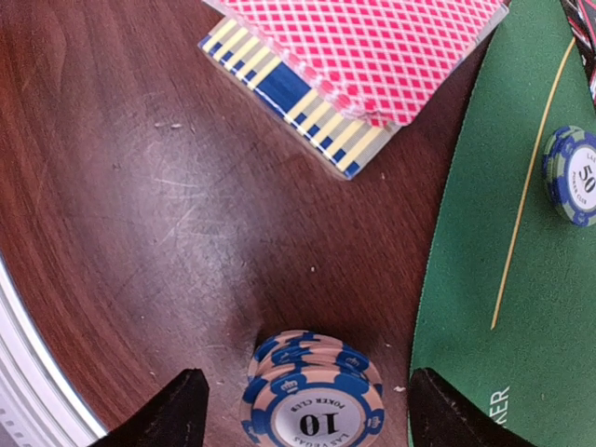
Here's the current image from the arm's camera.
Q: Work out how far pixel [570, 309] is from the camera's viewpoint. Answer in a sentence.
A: Along the camera's viewing axis, pixel [570, 309] is 110 millimeters out.
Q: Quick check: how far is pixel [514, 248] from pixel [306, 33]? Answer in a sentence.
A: Between pixel [514, 248] and pixel [306, 33], the distance is 109 millimeters.
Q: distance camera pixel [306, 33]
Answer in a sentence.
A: The estimated depth of pixel [306, 33] from the camera is 69 millimeters.
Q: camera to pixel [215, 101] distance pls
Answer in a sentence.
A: From the lens, pixel [215, 101] is about 106 millimeters away.
